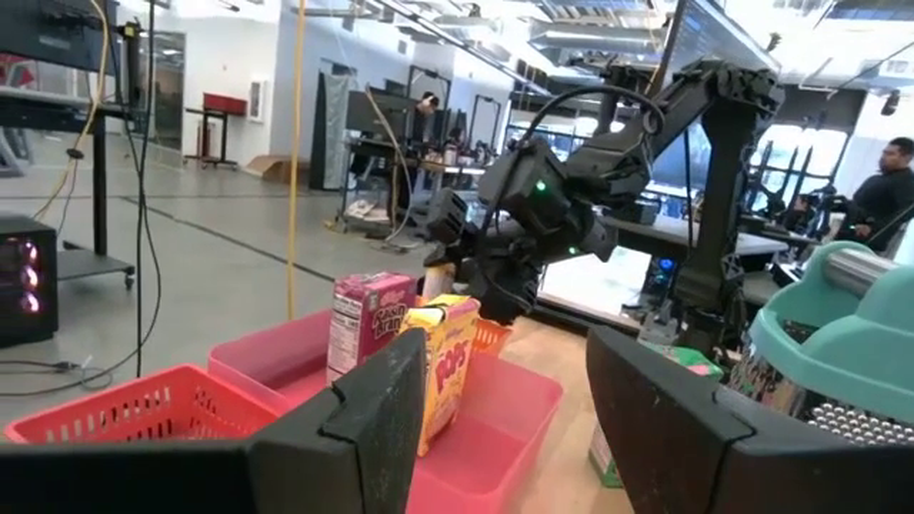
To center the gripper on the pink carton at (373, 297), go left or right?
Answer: Left.
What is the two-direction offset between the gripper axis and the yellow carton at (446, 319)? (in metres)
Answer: Left: 0.022 metres, down: 0.107 metres.
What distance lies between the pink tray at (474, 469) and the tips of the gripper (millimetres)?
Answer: Approximately 316 millimetres.
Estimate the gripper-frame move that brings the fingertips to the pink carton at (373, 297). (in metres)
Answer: Left: 0.086 metres, down: 0.110 metres, forward: 0.267 metres.
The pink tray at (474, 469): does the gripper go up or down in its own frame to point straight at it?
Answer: Down.
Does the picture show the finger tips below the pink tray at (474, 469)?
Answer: Nope.
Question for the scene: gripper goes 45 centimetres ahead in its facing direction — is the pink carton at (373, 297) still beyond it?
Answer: Nope.
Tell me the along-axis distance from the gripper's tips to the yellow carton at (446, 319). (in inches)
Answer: Approximately 8.7 inches.
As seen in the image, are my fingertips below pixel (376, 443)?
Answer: Nope.
